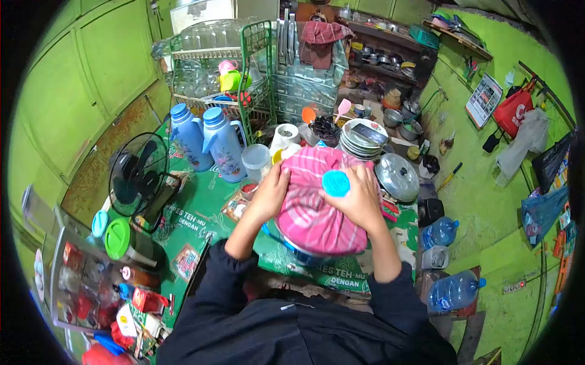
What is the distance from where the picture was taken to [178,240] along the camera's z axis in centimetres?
66.1

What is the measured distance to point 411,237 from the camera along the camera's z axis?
0.720 meters

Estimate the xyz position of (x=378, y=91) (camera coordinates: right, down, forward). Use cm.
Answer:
(140.6, -149.3, 276.6)

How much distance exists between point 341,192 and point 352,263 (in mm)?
448

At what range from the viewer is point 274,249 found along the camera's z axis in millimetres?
685

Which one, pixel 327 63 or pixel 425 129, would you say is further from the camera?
pixel 425 129

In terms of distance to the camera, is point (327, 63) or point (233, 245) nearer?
point (233, 245)

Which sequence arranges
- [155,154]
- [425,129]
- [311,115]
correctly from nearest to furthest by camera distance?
[155,154] < [311,115] < [425,129]

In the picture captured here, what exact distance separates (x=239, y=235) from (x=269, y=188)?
10.9 cm

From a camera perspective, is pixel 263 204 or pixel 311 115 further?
pixel 311 115

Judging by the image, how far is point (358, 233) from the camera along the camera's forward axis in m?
0.346

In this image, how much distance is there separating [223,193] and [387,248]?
0.724 meters

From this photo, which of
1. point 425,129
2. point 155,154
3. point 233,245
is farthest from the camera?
point 425,129

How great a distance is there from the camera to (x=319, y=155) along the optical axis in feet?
1.388

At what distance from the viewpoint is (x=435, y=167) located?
68.79 inches

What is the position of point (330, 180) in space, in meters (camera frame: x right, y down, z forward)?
(0.068, 0.004, 0.376)

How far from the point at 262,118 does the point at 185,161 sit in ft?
1.661

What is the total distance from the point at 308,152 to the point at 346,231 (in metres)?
0.202

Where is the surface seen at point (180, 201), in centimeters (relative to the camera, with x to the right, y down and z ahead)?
(-55.9, 11.2, 77.3)

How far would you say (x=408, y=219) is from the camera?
76.8 cm

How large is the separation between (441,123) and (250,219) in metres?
2.447

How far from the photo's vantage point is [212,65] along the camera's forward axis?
2.775 ft

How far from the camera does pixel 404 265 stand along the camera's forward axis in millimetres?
326
